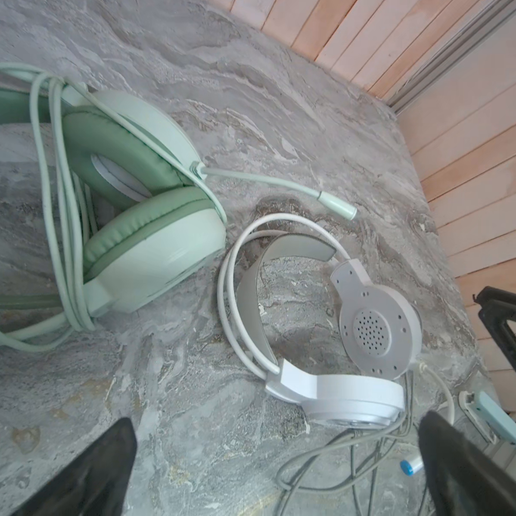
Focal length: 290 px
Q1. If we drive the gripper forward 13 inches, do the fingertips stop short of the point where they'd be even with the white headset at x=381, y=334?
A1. No.

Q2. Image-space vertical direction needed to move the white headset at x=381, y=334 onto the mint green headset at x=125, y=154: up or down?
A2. up

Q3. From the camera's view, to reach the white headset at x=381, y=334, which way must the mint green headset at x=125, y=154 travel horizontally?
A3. right

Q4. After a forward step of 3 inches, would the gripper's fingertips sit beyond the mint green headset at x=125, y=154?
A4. No.

